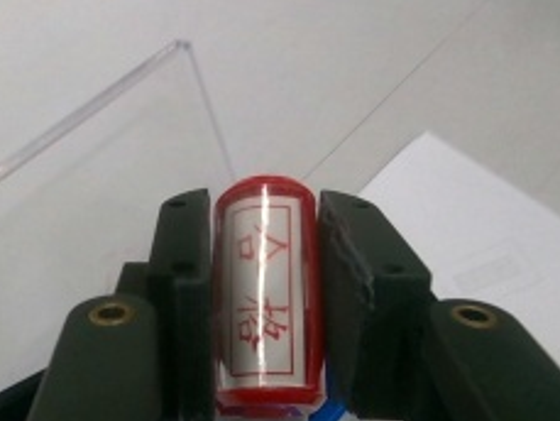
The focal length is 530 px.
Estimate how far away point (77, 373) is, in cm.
6.7
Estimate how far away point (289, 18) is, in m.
0.315
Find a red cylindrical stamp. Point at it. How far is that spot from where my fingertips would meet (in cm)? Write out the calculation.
Where the fingertips would meet: at (251, 263), depth ≈ 10.8 cm
Red cylindrical stamp: at (265, 250), depth ≈ 10.5 cm
Forward = object depth − fingertip depth = 10.5 − 10.8 = -0.3 cm
Right of the fingertips ≈ 0.3 cm
Down from the fingertips ≈ -0.2 cm
Distance = √(forward² + right² + down²) = √((-0.3)² + 0.3² + (-0.2)²) = 0.5 cm
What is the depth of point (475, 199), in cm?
25.6
